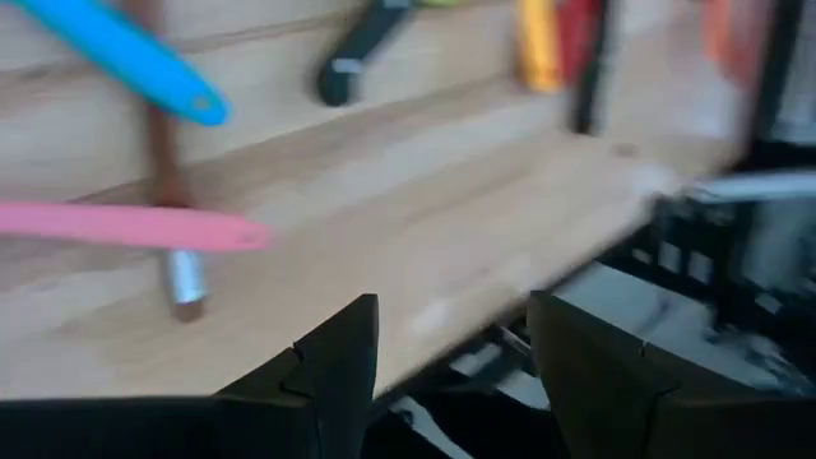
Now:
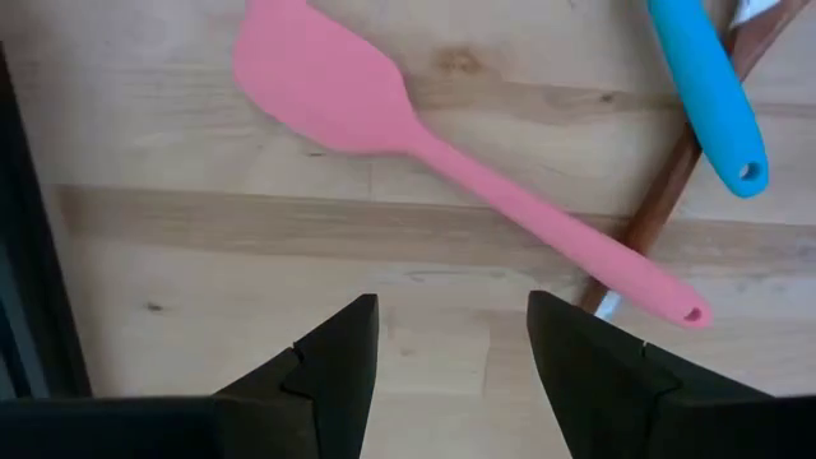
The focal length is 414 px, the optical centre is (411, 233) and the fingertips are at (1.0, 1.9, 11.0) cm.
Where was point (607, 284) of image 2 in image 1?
[166, 248]
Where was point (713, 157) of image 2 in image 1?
[164, 102]
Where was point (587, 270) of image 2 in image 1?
[141, 244]
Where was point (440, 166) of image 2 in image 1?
out of view
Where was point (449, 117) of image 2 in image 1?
out of view
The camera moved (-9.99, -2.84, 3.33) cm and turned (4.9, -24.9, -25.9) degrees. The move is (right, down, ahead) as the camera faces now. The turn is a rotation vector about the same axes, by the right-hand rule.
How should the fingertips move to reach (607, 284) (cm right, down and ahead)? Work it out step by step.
Match in image 1: (166, 248)
Lens distortion: small
With the camera's turn undone = (166, 248) rotated by (-4.9, 24.9, 25.9) degrees = (372, 222)
Disparity in x = 372 - 607 = -235 px
Pixels from centre = 372 - 411 = -39 px
Depth = (focal length × move right - pixels from centre × move ahead) / disparity = (414 × (-9.99) - (-39) × 3.33) / (-235) = (-4135.86 - (-129.87)) / (-235) = -4005.99 / (-235) = 17.0 cm
Right of the camera = (x - centre x) × depth / focal length = (607 - 411) × 17.0 / 414 = 8.0 cm
Down from the camera = (y - centre y) × depth / focal length = (284 - 233) × 17.0 / 414 = 2.1 cm
Offset = (right, down, depth) - fingertips = (8.0, 2.1, 17.0) - (1.0, 1.9, 11.0) = (7.0, 0.2, 6.0) cm
If I closed now, would that point be between the fingertips? no
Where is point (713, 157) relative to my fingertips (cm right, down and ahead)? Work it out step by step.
Match in image 1: (164, 102)
Lens distortion: small
With the camera's turn undone = (164, 102) rotated by (-4.9, 24.9, 25.9) degrees = (427, 107)
Disparity in x = 427 - 713 = -286 px
Pixels from centre = 427 - 411 = 16 px
Depth = (focal length × move right - pixels from centre × move ahead) / disparity = (414 × (-9.99) - 16 × 3.33) / (-286) = (-4135.86 - 53.28) / (-286) = -4189.14 / (-286) = 14.6 cm
Right of the camera ≈ 10.8 cm
Down from the camera ≈ -2.7 cm
Offset = (right, down, depth) - fingertips = (10.8, -2.7, 14.6) - (1.0, 1.9, 11.0) = (9.8, -4.6, 3.6) cm
If I closed now, would that point be between the fingertips? no
